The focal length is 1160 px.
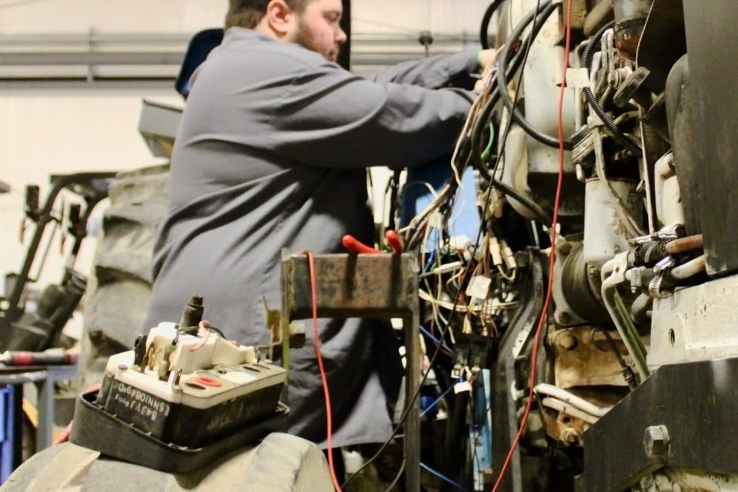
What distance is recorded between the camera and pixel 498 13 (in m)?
2.96

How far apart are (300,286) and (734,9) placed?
109cm

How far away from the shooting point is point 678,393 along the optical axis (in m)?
1.41

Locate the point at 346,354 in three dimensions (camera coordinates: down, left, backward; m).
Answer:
(0.25, 0.05, -2.75)

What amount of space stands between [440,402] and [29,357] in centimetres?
350

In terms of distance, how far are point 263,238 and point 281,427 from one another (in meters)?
1.25

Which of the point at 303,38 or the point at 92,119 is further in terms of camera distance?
the point at 92,119

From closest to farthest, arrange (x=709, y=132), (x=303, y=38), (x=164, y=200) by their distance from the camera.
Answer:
1. (x=709, y=132)
2. (x=303, y=38)
3. (x=164, y=200)

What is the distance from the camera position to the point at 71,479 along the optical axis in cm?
140

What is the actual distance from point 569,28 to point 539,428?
77 cm

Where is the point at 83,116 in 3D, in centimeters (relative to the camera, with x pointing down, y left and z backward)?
(-129, 280, -1183)

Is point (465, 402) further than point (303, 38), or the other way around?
point (303, 38)

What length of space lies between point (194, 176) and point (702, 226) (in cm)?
175

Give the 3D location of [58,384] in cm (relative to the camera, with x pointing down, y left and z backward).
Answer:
(83, 187, -748)

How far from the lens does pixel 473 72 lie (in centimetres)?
309

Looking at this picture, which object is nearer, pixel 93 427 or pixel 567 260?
pixel 93 427

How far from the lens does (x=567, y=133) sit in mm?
2157

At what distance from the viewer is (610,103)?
180cm

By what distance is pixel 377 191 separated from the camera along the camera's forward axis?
4.03m

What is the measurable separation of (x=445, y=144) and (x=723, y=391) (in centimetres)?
162

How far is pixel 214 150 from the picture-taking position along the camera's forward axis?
2.91 meters

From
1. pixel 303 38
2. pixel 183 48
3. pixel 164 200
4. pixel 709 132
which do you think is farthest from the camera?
pixel 183 48

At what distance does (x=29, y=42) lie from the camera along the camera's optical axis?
11.7 m
